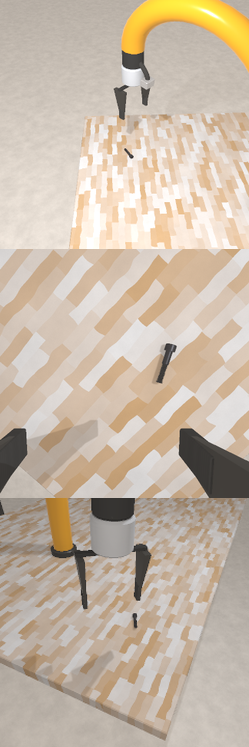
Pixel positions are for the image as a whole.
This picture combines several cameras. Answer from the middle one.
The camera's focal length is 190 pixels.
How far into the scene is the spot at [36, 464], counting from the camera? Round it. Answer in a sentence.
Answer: The camera is 9 inches from the spot at [36, 464].
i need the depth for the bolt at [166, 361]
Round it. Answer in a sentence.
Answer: It's 9 inches away.
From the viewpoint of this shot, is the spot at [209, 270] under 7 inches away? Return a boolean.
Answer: False
